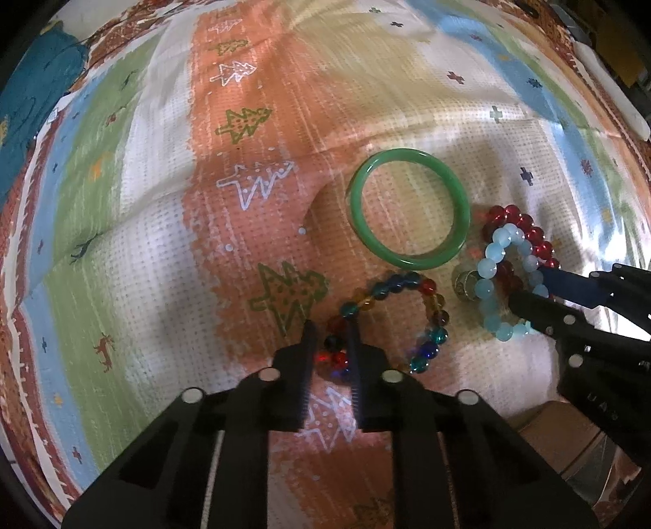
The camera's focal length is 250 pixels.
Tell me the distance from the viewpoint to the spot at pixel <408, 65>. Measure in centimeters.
15.6 cm from the camera.

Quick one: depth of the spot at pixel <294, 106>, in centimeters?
Close to 14.8 cm.

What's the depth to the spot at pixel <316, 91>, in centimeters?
14.9 cm or so.

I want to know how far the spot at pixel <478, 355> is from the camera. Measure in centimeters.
Depth: 11.9 cm.

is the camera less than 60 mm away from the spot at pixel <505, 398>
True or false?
False

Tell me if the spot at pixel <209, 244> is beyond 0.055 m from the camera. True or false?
True

